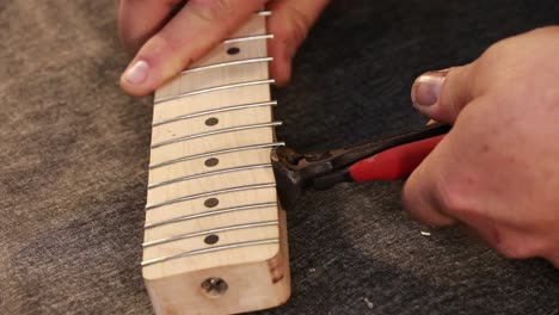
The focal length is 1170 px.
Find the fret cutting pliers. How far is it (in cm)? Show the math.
Position in the image: (352, 162)
Endpoints: (276, 179), (448, 129)
Size in the image = sqrt((448 - 276)**2 + (179 - 129)**2) = 179 px
True size ~ 7.5 cm
Distance from the camera = focal length * true size / size in the image = 1170 * 7.5 / 179 = 49.0 cm
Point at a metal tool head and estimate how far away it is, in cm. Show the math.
Position in the image: (287, 175)
Endpoints: (281, 147), (292, 207)
Size in the image = sqrt((292 - 281)**2 + (207 - 147)**2) = 61 px
True size ~ 2.6 cm
Distance from the camera = focal length * true size / size in the image = 1170 * 2.6 / 61 = 49.9 cm
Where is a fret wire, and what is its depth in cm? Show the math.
Position in the image: (209, 251)
Endpoints: (141, 264), (277, 239)
Size in the image = sqrt((277 - 141)**2 + (264 - 239)**2) = 138 px
True size ~ 5.5 cm
Distance from the camera = focal length * true size / size in the image = 1170 * 5.5 / 138 = 46.6 cm
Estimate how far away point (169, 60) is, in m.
0.555
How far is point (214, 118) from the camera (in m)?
0.528
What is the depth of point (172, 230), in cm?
48.2
